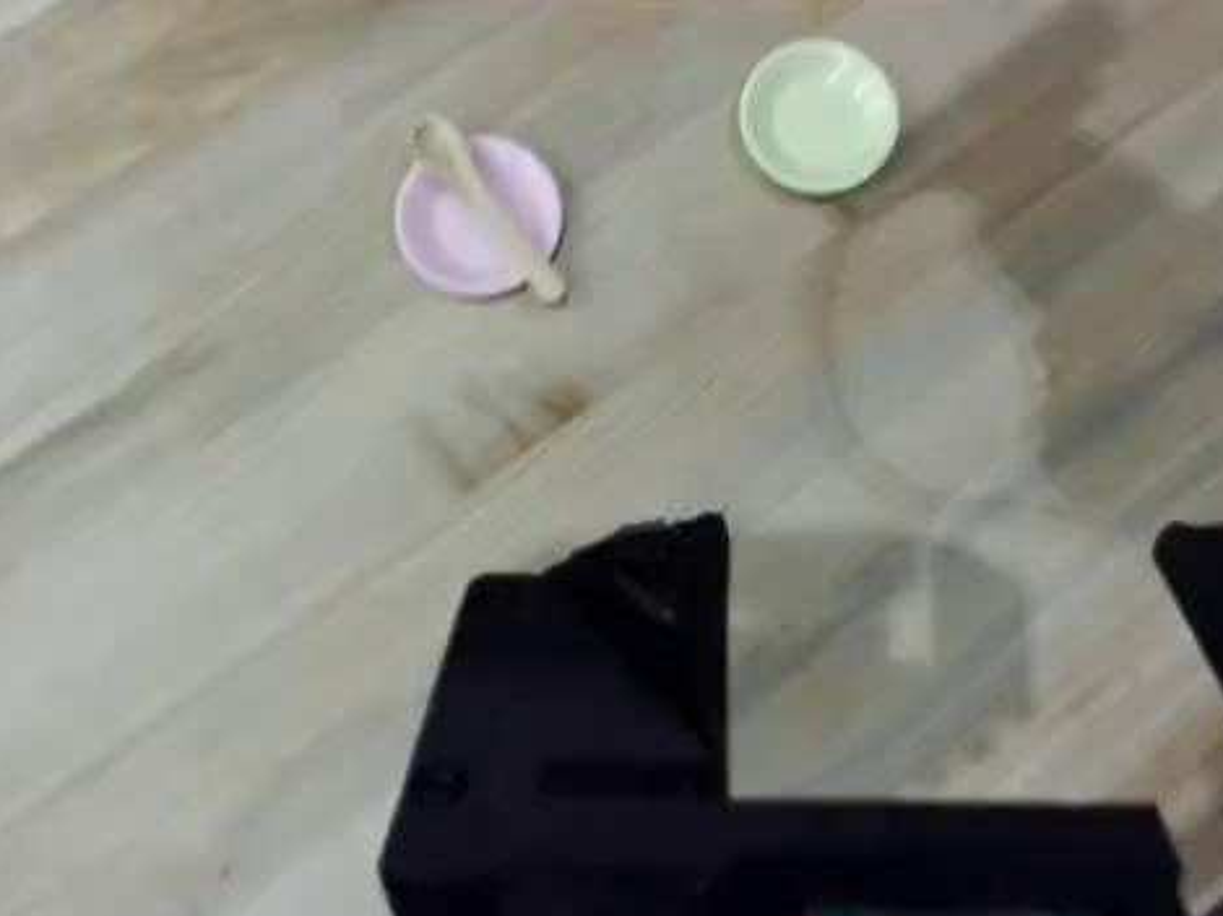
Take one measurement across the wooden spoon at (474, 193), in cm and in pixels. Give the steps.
True size ~ 11.6 cm
Endpoints: (422, 118), (552, 306)
Size in pixels = sqrt((552 - 422)**2 + (306 - 118)**2) = 229 px
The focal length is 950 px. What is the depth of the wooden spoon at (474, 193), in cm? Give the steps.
Depth = focal length * true size / size in pixels = 950 * 11.6 / 229 = 48.1 cm
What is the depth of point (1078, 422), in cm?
46.5
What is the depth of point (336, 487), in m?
0.443
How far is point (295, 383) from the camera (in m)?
0.449
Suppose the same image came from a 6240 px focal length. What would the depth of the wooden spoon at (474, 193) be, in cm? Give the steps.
Depth = focal length * true size / size in pixels = 6240 * 11.6 / 229 = 316.1 cm
